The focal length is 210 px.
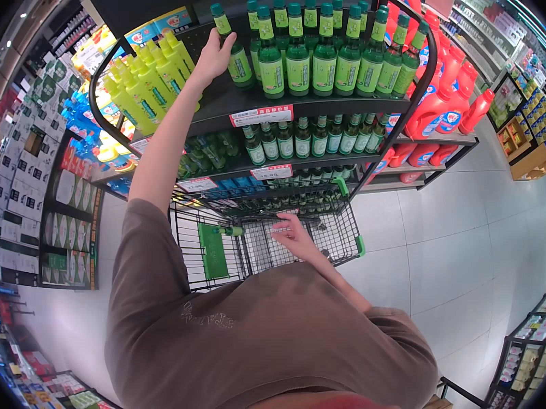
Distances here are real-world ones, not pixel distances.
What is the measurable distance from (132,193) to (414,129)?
0.966 m

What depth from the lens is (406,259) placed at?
1.314 metres

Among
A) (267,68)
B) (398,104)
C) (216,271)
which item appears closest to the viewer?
(267,68)

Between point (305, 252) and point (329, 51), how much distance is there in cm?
43.3

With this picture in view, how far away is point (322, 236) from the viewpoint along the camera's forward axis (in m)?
1.092

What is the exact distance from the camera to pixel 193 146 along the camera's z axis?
60.3 cm

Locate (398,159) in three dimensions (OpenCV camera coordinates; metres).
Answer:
(0.706, -0.250, 1.017)

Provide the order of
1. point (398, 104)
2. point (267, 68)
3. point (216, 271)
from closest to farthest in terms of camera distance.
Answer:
point (267, 68) → point (398, 104) → point (216, 271)

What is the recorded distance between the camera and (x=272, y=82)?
1.288 feet

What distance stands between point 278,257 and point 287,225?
63.9 centimetres

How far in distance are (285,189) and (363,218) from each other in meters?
0.883

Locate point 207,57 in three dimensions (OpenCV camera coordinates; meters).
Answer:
(-0.117, -0.261, 0.294)

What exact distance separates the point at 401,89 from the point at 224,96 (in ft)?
1.458

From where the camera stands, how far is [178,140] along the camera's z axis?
30.8 cm

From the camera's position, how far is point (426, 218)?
140.4 centimetres

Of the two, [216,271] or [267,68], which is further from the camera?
[216,271]

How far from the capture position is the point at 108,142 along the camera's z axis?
2.261 feet

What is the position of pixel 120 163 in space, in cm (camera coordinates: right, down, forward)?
(-72.2, -19.3, 78.8)

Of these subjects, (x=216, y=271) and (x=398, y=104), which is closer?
(x=398, y=104)

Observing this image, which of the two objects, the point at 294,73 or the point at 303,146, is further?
the point at 303,146

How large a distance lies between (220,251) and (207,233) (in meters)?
0.119

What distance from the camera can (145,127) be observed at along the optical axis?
0.439 m

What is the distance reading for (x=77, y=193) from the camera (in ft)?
4.502
